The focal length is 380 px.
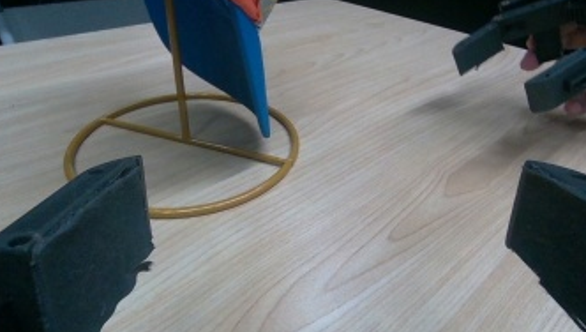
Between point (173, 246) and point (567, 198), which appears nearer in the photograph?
point (567, 198)

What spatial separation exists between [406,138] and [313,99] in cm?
9.4

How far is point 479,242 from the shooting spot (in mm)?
206

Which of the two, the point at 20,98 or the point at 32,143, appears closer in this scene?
the point at 32,143

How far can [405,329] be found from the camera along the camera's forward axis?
6.39 inches

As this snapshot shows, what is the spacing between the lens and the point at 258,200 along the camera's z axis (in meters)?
0.228

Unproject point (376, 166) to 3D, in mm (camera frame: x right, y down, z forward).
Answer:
(57, 1, 263)

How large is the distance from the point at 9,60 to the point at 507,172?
481 mm

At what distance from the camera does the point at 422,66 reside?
17.09 inches

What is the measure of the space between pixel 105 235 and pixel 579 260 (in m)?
0.091

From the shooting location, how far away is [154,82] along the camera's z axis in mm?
367

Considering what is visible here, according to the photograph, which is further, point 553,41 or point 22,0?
point 22,0

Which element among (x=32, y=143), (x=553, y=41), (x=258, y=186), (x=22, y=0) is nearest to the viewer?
(x=258, y=186)

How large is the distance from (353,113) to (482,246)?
159mm

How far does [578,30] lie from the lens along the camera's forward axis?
283mm

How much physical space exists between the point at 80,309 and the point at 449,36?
1.917 feet

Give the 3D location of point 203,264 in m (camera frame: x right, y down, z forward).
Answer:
(-0.043, 0.048, 0.187)

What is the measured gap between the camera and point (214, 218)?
21.4 centimetres

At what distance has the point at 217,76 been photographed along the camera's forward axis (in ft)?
0.869

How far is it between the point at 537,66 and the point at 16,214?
39.1 centimetres

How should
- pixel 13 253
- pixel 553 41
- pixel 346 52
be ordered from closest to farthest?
pixel 13 253 → pixel 553 41 → pixel 346 52

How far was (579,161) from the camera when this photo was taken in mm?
280

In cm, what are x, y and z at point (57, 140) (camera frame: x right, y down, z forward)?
(-16.9, -1.8, 27.2)
